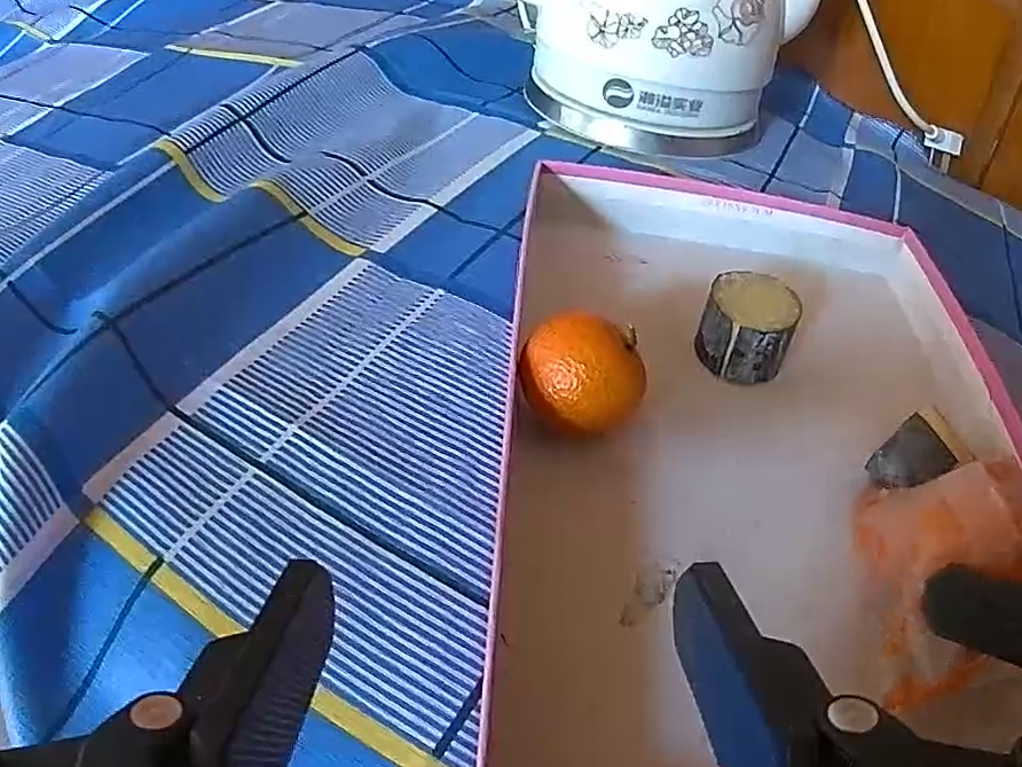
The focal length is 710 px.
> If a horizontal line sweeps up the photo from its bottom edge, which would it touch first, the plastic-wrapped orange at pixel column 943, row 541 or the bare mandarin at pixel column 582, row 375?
The plastic-wrapped orange
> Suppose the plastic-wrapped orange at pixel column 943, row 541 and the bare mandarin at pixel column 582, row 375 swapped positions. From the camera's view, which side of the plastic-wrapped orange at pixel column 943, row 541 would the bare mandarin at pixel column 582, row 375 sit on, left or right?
Right
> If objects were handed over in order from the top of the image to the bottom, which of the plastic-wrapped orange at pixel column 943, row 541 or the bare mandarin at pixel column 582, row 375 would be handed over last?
The plastic-wrapped orange
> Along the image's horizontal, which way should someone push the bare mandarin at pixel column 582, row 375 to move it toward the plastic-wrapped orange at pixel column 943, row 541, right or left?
Right
